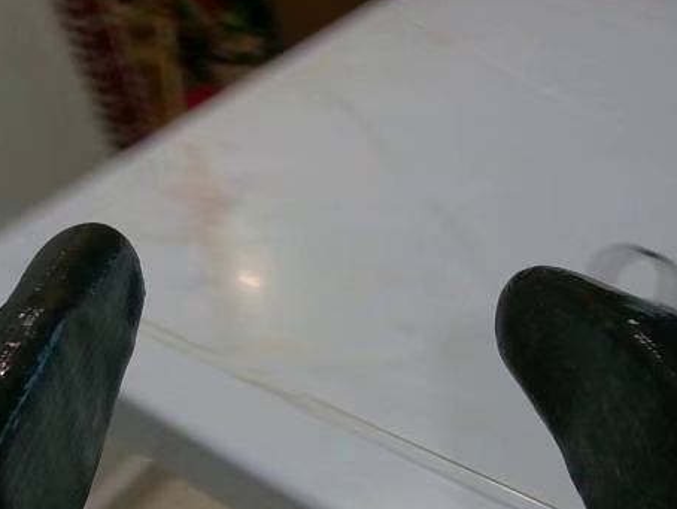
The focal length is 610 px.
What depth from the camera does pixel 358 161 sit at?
1.211ft

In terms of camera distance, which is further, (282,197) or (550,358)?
(282,197)

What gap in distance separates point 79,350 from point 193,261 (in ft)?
0.773

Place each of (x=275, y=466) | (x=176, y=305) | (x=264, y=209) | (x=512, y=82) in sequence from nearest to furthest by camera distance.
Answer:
(x=275, y=466) → (x=176, y=305) → (x=264, y=209) → (x=512, y=82)

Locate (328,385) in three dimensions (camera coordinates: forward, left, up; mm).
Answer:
(226, 4, -48)

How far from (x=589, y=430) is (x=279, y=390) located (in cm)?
15.6

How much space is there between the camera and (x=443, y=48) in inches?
20.36

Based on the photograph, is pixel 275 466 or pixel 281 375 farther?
pixel 281 375

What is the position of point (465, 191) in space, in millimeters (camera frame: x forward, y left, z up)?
(320, -65, 33)

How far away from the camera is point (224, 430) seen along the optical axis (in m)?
0.214

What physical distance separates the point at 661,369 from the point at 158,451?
0.206 meters

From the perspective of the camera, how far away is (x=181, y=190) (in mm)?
376

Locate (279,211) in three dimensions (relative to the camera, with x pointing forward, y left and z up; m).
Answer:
(0.335, 0.033, 0.025)

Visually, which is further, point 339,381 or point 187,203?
point 187,203

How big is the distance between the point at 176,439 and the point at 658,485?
18.3cm

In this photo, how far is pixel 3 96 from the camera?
736 millimetres

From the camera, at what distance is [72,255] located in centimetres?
8.4

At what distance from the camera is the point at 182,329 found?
0.862ft

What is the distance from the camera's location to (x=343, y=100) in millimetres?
453

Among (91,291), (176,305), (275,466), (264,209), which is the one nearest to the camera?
(91,291)

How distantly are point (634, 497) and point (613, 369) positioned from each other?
0.015 meters

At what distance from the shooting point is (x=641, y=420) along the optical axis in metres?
0.075

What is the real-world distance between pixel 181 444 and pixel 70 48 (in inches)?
27.95
